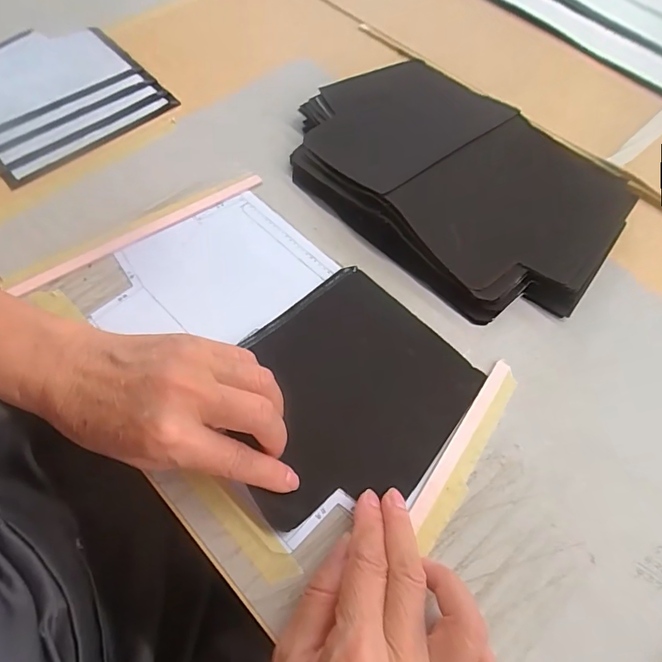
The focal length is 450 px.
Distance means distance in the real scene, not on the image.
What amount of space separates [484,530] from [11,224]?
1.368 ft

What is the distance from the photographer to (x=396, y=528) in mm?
249

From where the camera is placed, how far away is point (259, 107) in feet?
1.440

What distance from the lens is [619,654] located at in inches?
9.50

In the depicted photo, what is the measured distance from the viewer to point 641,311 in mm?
350

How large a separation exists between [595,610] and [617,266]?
0.250 meters

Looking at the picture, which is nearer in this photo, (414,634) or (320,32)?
(414,634)

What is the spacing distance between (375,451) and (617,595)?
0.518ft

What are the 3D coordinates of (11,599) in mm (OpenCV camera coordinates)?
(-190, 161, 267)

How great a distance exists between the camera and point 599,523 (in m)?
0.276

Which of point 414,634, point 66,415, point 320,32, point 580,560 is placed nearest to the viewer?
point 414,634

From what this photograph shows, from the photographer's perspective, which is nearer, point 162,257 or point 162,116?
point 162,257

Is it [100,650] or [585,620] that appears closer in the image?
[585,620]

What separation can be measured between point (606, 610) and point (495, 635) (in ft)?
0.216

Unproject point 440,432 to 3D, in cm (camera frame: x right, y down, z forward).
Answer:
(7.2, 6.7, 29.5)

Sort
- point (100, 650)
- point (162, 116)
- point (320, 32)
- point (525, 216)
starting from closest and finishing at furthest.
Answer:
point (100, 650) → point (525, 216) → point (162, 116) → point (320, 32)

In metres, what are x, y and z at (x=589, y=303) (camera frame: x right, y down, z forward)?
(0.200, -0.021, 0.346)

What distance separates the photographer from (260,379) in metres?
0.253

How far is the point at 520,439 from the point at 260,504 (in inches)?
6.90

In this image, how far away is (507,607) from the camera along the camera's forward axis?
252 millimetres

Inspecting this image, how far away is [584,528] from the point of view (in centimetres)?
27.4

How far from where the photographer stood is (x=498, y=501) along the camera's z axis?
0.917ft
